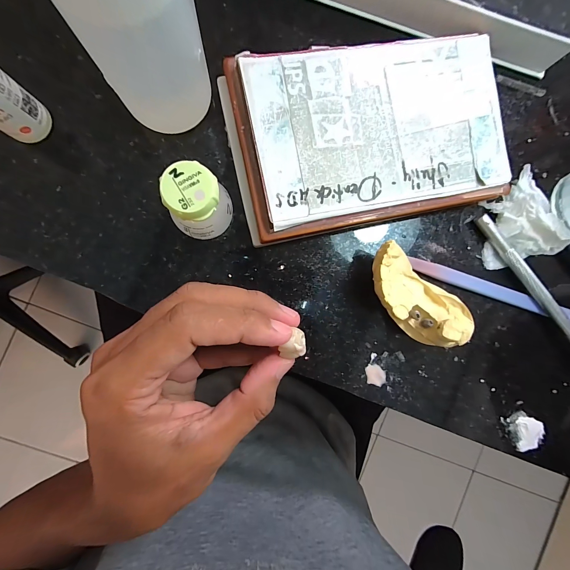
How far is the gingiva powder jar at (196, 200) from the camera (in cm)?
14.1
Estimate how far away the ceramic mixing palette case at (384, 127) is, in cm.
15.5
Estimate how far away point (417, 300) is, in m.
0.14
